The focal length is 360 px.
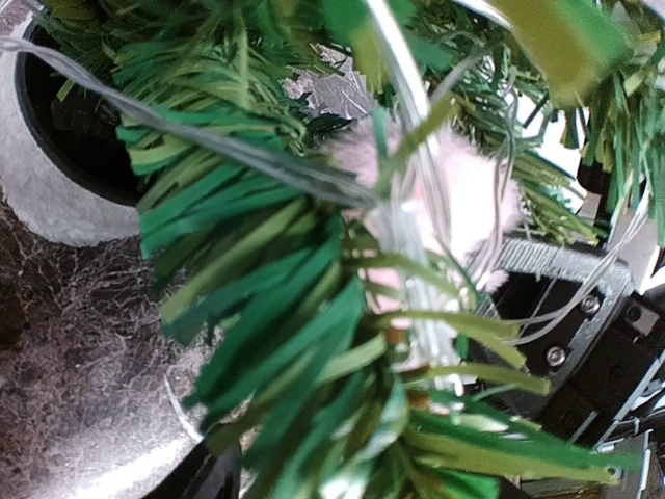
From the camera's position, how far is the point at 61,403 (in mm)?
110

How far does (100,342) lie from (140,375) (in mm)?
26

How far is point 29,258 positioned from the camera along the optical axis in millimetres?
114

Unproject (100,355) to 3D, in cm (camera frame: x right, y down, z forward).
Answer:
(-9.9, 4.6, 13.3)

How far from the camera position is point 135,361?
0.15m

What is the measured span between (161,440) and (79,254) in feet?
0.32

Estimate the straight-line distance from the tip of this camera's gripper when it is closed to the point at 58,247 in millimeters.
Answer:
136

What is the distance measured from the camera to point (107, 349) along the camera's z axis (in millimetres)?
137

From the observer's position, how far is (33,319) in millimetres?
110

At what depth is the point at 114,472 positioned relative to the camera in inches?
4.64

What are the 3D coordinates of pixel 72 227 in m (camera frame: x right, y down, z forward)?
(-0.091, -0.009, 0.107)

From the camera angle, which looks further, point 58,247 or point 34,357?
point 58,247

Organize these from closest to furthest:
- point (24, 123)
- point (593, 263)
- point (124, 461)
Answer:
1. point (24, 123)
2. point (593, 263)
3. point (124, 461)

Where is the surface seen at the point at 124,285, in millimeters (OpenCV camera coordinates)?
(-96, 17, 153)

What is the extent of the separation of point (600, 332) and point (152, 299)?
19.5 centimetres

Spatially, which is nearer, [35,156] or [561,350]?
[35,156]

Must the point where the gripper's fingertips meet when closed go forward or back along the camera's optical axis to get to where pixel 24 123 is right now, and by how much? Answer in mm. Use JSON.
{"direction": "back", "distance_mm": 22}

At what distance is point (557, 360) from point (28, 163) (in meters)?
0.18

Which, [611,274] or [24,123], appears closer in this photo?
[24,123]

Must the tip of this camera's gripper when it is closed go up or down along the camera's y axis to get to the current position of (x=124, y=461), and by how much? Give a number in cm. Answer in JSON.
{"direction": "down", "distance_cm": 4.1}

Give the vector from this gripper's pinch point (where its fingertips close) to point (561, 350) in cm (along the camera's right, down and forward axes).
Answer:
(7.6, -2.1, 0.3)

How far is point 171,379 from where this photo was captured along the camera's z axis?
16.1 cm

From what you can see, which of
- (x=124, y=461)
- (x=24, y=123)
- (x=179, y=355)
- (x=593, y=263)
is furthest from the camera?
(x=179, y=355)

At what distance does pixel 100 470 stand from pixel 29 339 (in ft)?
0.21

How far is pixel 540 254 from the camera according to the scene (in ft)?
0.28

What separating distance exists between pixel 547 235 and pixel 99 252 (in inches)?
7.02

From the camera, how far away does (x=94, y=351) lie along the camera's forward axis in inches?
5.13
